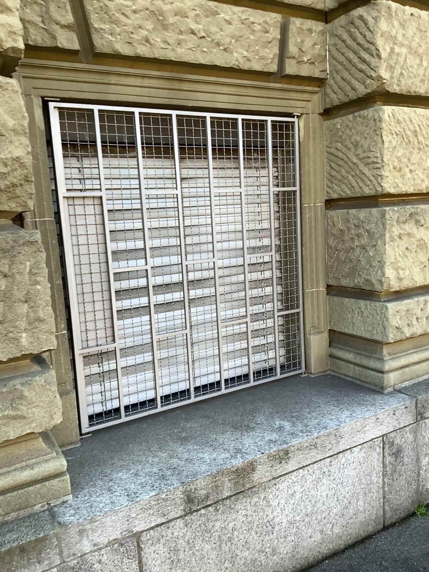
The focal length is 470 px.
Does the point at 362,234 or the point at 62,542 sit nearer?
the point at 62,542

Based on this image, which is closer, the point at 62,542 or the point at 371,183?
the point at 62,542

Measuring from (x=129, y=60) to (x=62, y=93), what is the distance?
34cm

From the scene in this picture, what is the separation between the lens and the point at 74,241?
213cm

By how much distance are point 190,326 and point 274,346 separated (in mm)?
655

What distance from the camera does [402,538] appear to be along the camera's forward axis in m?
2.33

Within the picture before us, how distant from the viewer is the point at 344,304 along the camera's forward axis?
109 inches

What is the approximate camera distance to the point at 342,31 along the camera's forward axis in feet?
8.19

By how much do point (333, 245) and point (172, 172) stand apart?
101 cm

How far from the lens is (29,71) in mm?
1962

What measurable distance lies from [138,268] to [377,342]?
135cm

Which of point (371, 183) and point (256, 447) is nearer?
point (256, 447)

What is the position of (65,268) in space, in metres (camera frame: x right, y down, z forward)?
(-0.66, -0.05, 2.11)

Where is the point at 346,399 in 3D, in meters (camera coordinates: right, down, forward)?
(0.69, 0.63, 2.47)

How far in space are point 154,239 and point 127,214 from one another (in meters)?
0.20

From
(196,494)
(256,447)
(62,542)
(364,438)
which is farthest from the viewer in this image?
(364,438)

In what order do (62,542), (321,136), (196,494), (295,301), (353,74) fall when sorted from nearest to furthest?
(62,542), (196,494), (353,74), (321,136), (295,301)

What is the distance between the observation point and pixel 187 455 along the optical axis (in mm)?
1988

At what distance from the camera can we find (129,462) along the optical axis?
1965mm

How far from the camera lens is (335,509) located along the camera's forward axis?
88.9 inches

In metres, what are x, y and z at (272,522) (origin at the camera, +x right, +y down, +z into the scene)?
(0.26, 1.06, 2.06)

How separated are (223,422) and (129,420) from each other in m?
0.47

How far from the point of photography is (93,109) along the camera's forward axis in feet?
7.03
